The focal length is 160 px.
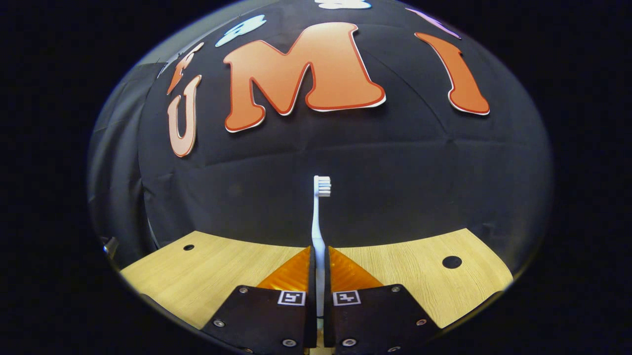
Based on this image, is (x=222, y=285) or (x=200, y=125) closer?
(x=222, y=285)

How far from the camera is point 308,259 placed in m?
0.12

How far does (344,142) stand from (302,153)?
85mm

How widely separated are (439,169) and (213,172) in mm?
549

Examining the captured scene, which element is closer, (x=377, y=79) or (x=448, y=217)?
(x=377, y=79)

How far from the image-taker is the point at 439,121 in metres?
0.22

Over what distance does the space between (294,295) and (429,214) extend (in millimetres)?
377

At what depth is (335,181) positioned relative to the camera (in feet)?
1.03

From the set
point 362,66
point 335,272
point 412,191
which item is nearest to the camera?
point 335,272

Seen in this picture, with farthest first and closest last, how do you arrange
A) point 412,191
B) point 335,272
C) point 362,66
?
point 412,191, point 362,66, point 335,272

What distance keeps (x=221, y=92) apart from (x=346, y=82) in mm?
284

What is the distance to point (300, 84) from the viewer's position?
0.24 meters

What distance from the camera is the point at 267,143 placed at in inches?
11.96

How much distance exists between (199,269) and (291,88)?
0.57 m

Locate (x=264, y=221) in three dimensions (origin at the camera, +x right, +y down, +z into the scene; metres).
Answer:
(-0.139, 0.121, 0.393)

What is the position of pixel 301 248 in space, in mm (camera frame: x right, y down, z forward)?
(-43, 213, 406)

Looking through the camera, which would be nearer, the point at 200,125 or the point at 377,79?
the point at 377,79

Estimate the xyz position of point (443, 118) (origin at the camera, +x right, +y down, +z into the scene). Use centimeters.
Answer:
(25.7, -14.5, 21.9)

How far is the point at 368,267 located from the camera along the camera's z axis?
297mm

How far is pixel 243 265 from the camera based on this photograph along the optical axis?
33.4 cm

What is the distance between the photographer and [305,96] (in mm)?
253

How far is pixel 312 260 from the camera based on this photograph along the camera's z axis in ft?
0.38

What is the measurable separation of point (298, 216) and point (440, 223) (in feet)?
1.24
